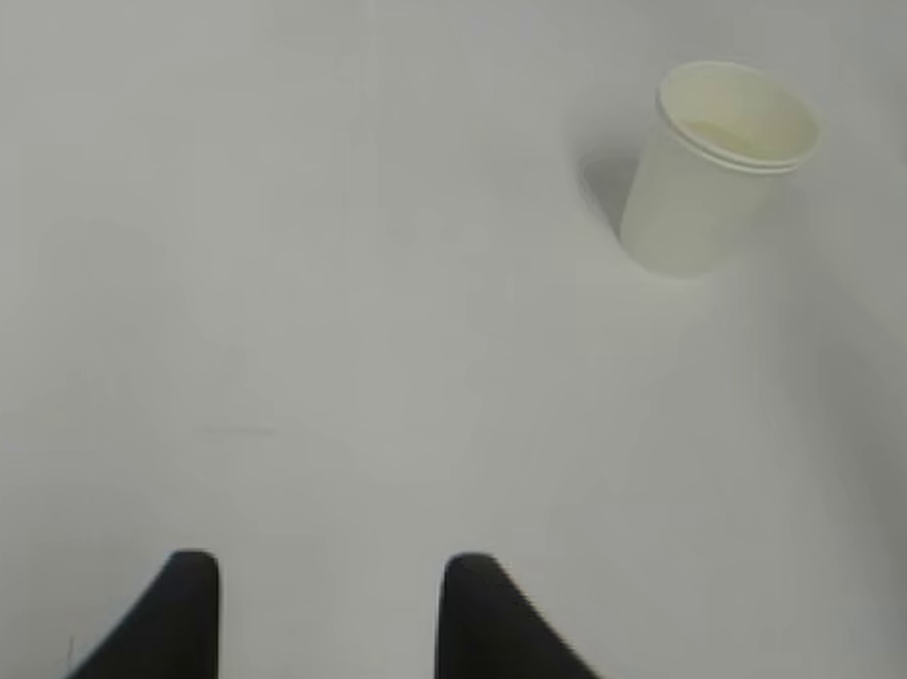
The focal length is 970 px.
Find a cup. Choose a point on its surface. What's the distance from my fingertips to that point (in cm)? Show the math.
Where the fingertips would meet: pixel (342, 589), depth ≈ 12.0 cm
Cup: pixel (733, 130), depth ≈ 48.3 cm
Forward = object depth - fingertip depth = 48.3 - 12.0 = 36.3 cm
Right of the fingertips ≈ 19.9 cm
Down from the fingertips ≈ -13.1 cm
Straight-line distance = sqrt(forward^2 + right^2 + down^2) = sqrt(36.3^2 + 19.9^2 + (-13.1)^2) = 43.4 cm
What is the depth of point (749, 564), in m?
0.392
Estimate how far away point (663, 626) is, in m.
0.371
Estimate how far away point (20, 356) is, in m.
0.415
